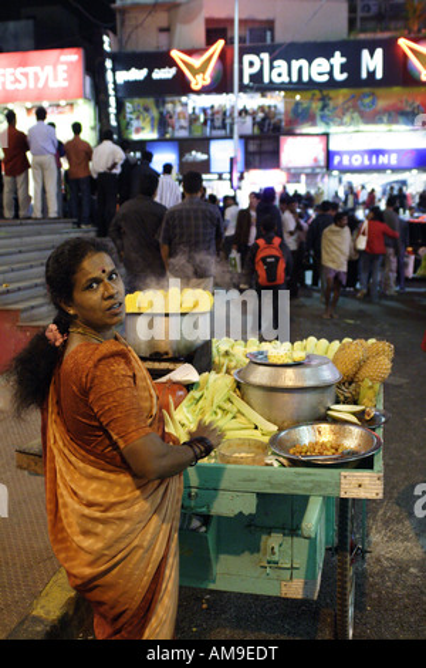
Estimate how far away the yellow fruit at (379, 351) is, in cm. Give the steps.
Edges: (367, 350), (394, 350)
Real span ≈ 15.9 cm
Span in the image = 394 − 367 = 27 px
Focal length ≈ 620 px
Depth = focal length × real span / span in the image = 620 × 15.9 / 27 = 365.1 cm
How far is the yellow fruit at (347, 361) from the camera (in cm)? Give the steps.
Edges: (364, 340), (341, 382)
Real span ≈ 27.7 cm
Span in the image = √((364 − 341)² + (382 − 340)²) = 48 px
Depth = focal length × real span / span in the image = 620 × 27.7 / 48 = 357.8 cm
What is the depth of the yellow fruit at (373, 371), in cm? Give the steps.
Edges: (358, 371), (391, 371)
Real span ≈ 19.2 cm
Span in the image = 391 − 358 = 33 px
Depth = focal length × real span / span in the image = 620 × 19.2 / 33 = 360.7 cm
